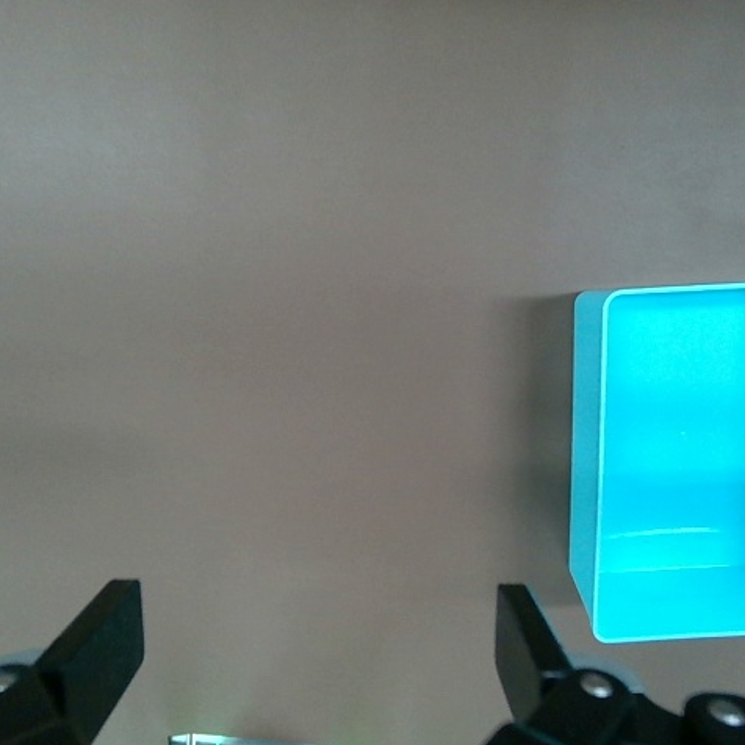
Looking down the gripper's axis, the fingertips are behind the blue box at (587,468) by 38.6 cm.
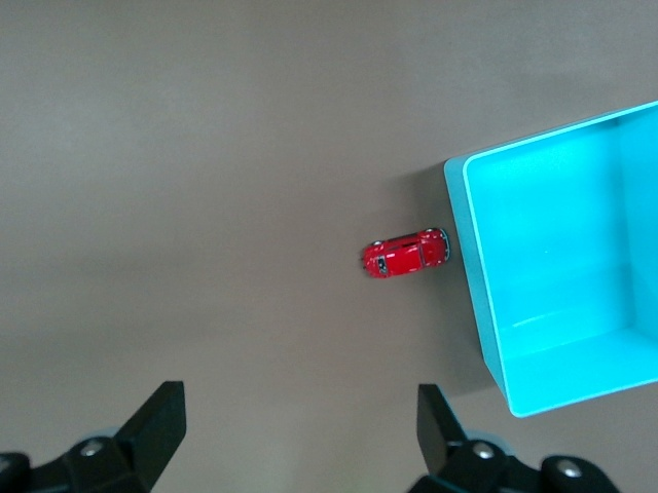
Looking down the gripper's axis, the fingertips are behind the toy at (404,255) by 33.2 cm.
